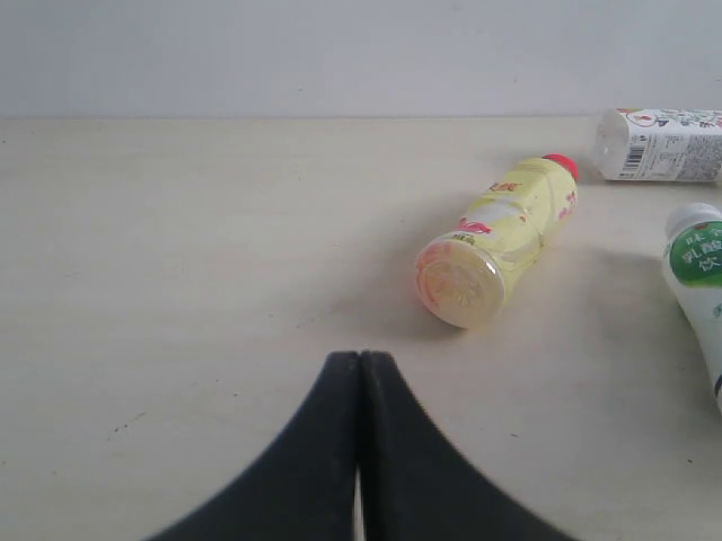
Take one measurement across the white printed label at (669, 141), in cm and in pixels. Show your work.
Real size: about 6.8 cm
Opposite edges: (669, 109), (669, 180)
Apparent size = 180 - 109 = 71 px
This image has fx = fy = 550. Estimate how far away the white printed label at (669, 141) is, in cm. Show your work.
Distance from the camera = focal length * real size / apparent size = 550 * 6.8 / 71 = 52.7 cm
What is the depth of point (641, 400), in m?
0.33
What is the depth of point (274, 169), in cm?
55.5
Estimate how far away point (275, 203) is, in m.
0.50
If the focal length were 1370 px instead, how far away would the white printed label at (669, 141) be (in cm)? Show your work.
Distance from the camera = focal length * real size / apparent size = 1370 * 6.8 / 71 = 131.2 cm
